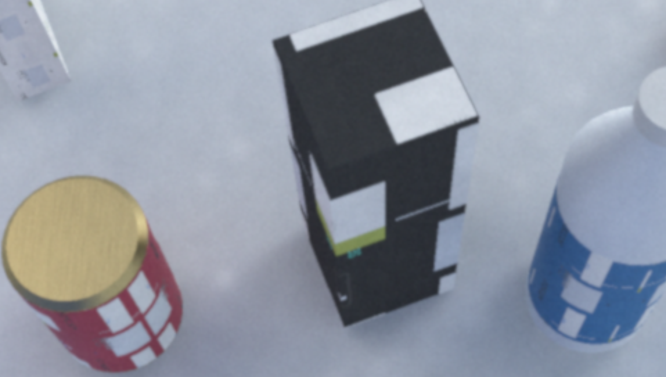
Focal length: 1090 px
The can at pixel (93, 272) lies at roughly 52.8 centimeters from the camera.
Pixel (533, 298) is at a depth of 60.5 centimeters.
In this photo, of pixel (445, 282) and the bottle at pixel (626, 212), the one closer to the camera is the bottle at pixel (626, 212).
